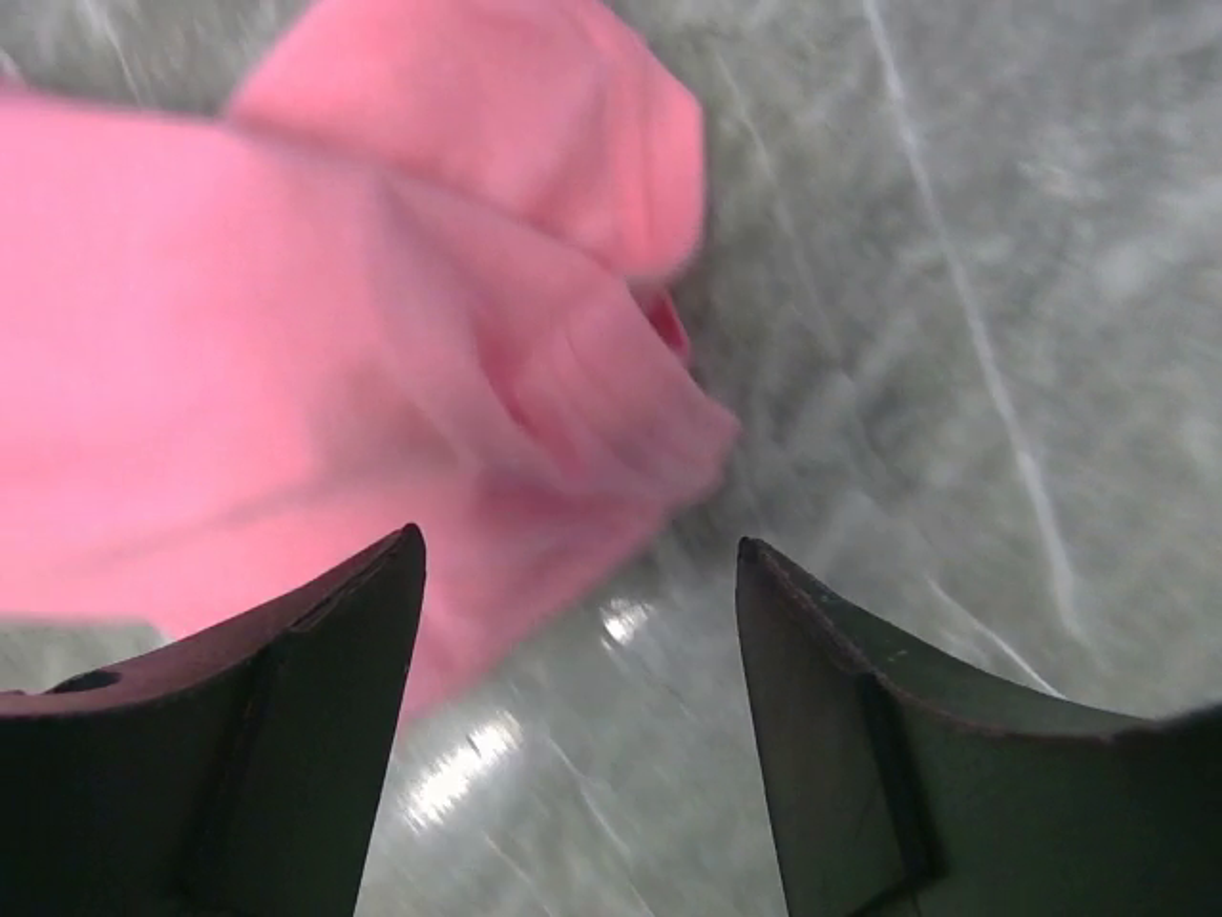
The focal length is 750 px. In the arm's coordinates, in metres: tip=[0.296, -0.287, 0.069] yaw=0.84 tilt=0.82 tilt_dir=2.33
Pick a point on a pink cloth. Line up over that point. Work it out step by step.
Pink cloth: pixel (329, 316)
Where the gripper would land: (572, 523)
Offset right in the image ≈ -0.052 m
Offset up in the image ≈ 0.047 m
Image right, in the arm's axes = (cos(yaw), sin(yaw)) = (cos(0.84), sin(0.84)) = (0.667, 0.745)
Image up, in the arm's axes = (-sin(yaw), cos(yaw)) = (-0.745, 0.667)
Move = offset right × image right + offset up × image up = -0.052 × (0.667, 0.745) + 0.047 × (-0.745, 0.667) = (-0.070, -0.007) m
Goal = tip + move = (0.296, -0.287) + (-0.070, -0.007) = (0.226, -0.294) m
Length of the move = √((-0.070)² + (-0.007)²) = 0.070 m
Lined up before the move (within 0.02 m)? 0.070 ≥ 0.02, so no
